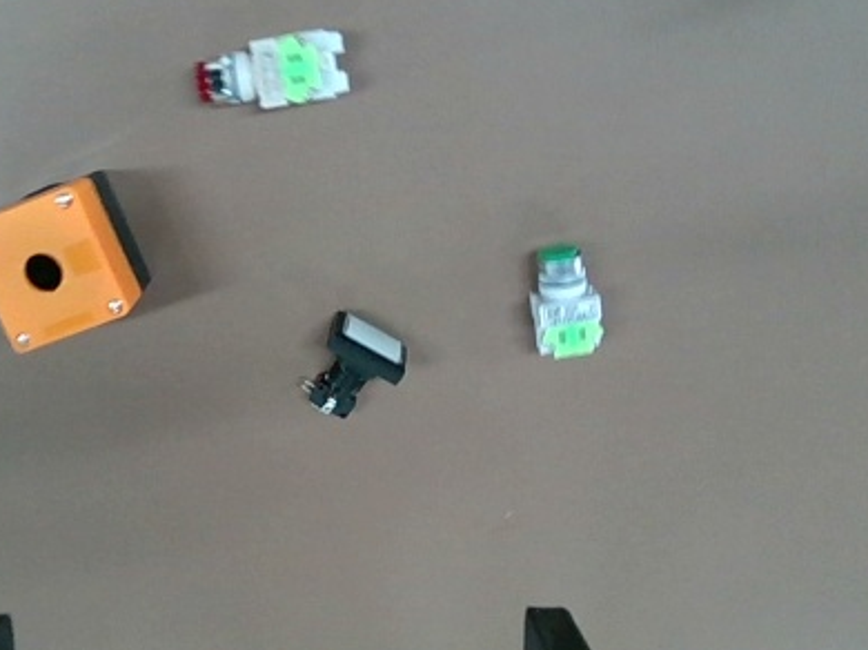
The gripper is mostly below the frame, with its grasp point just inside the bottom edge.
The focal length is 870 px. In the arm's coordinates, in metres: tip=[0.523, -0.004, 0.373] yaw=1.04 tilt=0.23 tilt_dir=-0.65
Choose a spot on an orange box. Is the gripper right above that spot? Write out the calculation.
Orange box: at (58, 263)
Spot straight below the gripper: (327, 211)
Error right in the picture ~ -0.147 m
Error up in the picture ~ -0.016 m
Picture right, in the arm's axes = (cos(yaw), sin(yaw)) = (cos(1.04), sin(1.04)) = (0.506, 0.862)
Picture up, in the arm's axes = (-sin(yaw), cos(yaw)) = (-0.862, 0.506)
Move = error right * picture right + error up * picture up = -0.147 * (0.506, 0.862) + (-0.016) * (-0.862, 0.506) = (-0.061, -0.135) m
Goal = tip + move = (0.523, -0.004) + (-0.061, -0.135) = (0.462, -0.139) m
Distance to move = sqrt((-0.061)**2 + (-0.135)**2) = 0.148 m
Lined up (within 0.02 m)? 0.148 >= 0.02, so no
